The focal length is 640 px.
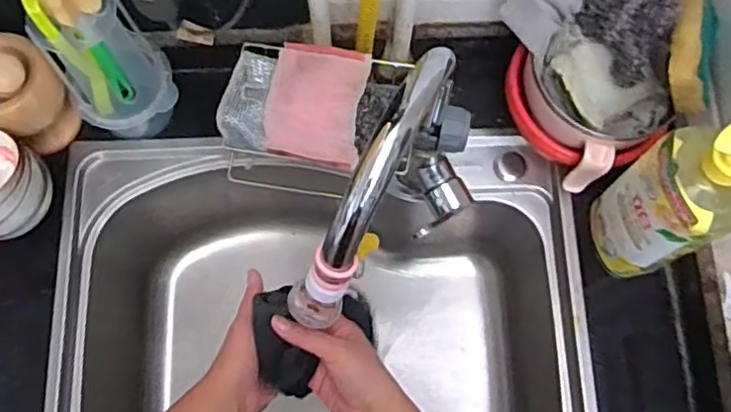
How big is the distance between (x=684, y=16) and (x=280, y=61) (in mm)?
376

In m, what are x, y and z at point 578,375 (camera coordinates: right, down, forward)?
(0.223, 0.179, 0.668)

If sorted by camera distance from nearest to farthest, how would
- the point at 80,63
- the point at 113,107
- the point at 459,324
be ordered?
1. the point at 80,63
2. the point at 113,107
3. the point at 459,324

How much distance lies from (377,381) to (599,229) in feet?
1.096

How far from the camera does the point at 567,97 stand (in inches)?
26.05

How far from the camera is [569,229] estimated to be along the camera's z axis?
71.5cm

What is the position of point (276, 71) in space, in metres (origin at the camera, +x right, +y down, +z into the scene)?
(-0.083, -0.123, 0.594)

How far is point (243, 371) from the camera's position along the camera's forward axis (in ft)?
1.712

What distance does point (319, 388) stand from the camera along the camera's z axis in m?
0.544

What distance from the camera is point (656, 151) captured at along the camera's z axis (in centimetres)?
56.8

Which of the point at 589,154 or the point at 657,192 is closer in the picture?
the point at 657,192

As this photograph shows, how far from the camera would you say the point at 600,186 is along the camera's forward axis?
68.7cm

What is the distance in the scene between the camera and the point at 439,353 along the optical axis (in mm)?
871

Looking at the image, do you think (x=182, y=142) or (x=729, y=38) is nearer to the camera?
(x=729, y=38)

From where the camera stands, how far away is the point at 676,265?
0.684 metres

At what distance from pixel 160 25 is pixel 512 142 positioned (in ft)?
1.360

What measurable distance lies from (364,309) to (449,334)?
256 mm

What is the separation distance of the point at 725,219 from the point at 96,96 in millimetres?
611

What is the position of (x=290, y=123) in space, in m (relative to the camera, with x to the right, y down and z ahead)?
(-0.069, -0.074, 0.579)

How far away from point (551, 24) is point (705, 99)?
0.539 ft

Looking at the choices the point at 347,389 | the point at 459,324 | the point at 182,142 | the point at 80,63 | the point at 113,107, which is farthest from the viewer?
the point at 459,324

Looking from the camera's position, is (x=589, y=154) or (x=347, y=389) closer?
(x=347, y=389)

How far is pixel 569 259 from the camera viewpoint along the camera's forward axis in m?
0.705
